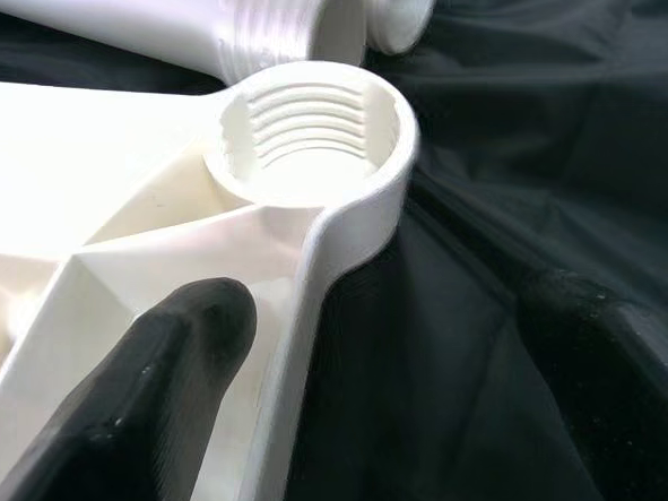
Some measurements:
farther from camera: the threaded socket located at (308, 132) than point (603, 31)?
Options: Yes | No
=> No
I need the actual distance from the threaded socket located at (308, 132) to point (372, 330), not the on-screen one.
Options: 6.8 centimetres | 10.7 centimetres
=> 6.8 centimetres
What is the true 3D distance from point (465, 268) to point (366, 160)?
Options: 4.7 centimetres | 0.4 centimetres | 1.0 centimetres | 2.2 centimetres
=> 4.7 centimetres
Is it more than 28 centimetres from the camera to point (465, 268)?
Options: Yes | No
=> No
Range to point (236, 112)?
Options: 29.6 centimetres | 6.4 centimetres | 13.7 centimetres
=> 13.7 centimetres
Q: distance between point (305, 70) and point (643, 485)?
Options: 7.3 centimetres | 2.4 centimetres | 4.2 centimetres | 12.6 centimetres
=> 12.6 centimetres
